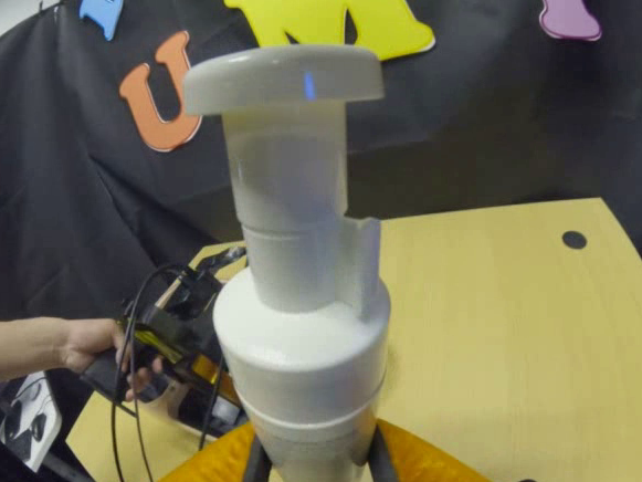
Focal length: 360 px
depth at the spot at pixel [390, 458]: 10.2 cm.
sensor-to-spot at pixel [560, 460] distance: 26.6 cm.
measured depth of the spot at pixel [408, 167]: 76.5 cm.
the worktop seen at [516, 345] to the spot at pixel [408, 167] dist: 48.4 cm.
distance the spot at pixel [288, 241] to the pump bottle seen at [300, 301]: 1.5 cm.
